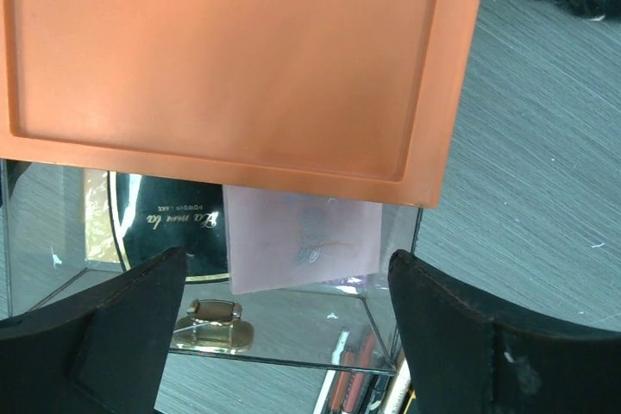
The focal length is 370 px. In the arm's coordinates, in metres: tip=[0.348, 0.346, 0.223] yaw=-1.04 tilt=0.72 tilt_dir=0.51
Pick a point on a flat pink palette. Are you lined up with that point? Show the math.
Flat pink palette: at (304, 241)
Going straight down, the gripper lands at: (284, 249)
Offset right in the picture ≈ 0.008 m
Offset up in the picture ≈ 0.002 m
Picture right, in the arm's axes = (cos(yaw), sin(yaw)) = (cos(-1.04), sin(-1.04)) = (0.506, -0.862)
Picture up, in the arm's axes = (-sin(yaw), cos(yaw)) = (0.862, 0.506)
Move = offset right × picture right + offset up × picture up = 0.008 × (0.506, -0.862) + 0.002 × (0.862, 0.506) = (0.006, -0.006) m
New position = tip + move = (0.348, 0.346) + (0.006, -0.006) = (0.354, 0.340) m
Length of the move = √(0.006² + (-0.006)²) = 0.008 m
Lined up (within 0.02 m)? 0.008 < 0.02, so yes
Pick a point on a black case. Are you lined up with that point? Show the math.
Black case: at (159, 228)
Going straight down, the gripper lands at: (284, 249)
Offset right in the picture ≈ -0.056 m
Offset up in the picture ≈ 0.007 m
Picture right, in the arm's axes = (cos(yaw), sin(yaw)) = (cos(-1.04), sin(-1.04)) = (0.506, -0.862)
Picture up, in the arm's axes = (-sin(yaw), cos(yaw)) = (0.862, 0.506)
Move = offset right × picture right + offset up × picture up = -0.056 × (0.506, -0.862) + 0.007 × (0.862, 0.506) = (-0.022, 0.052) m
New position = tip + move = (0.348, 0.346) + (-0.022, 0.052) = (0.326, 0.398) m
Length of the move = √((-0.022)² + 0.052²) = 0.056 m
Lined up (within 0.02 m)? 0.056 ≥ 0.02, so no
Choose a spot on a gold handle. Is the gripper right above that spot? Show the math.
Gold handle: at (211, 324)
Going straight down, the gripper lands at: (284, 249)
Offset right in the picture ≈ -0.034 m
Offset up in the picture ≈ -0.037 m
Picture right, in the arm's axes = (cos(yaw), sin(yaw)) = (cos(-1.04), sin(-1.04)) = (0.506, -0.862)
Picture up, in the arm's axes = (-sin(yaw), cos(yaw)) = (0.862, 0.506)
Move = offset right × picture right + offset up × picture up = -0.034 × (0.506, -0.862) + (-0.037) × (0.862, 0.506) = (-0.049, 0.011) m
New position = tip + move = (0.348, 0.346) + (-0.049, 0.011) = (0.299, 0.357) m
Length of the move = √((-0.049)² + 0.011²) = 0.050 m
Lined up (within 0.02 m)? 0.050 ≥ 0.02, so no
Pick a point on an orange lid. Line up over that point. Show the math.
Orange lid: at (207, 86)
Going straight down, the gripper lands at: (284, 249)
Offset right in the picture ≈ -0.026 m
Offset up in the picture ≈ 0.063 m
Picture right, in the arm's axes = (cos(yaw), sin(yaw)) = (cos(-1.04), sin(-1.04)) = (0.506, -0.862)
Picture up, in the arm's axes = (-sin(yaw), cos(yaw)) = (0.862, 0.506)
Move = offset right × picture right + offset up × picture up = -0.026 × (0.506, -0.862) + 0.063 × (0.862, 0.506) = (0.041, 0.054) m
New position = tip + move = (0.348, 0.346) + (0.041, 0.054) = (0.389, 0.400) m
Length of the move = √(0.041² + 0.054²) = 0.068 m
Already lined up (within 0.02 m)? 0.068 ≥ 0.02, so no
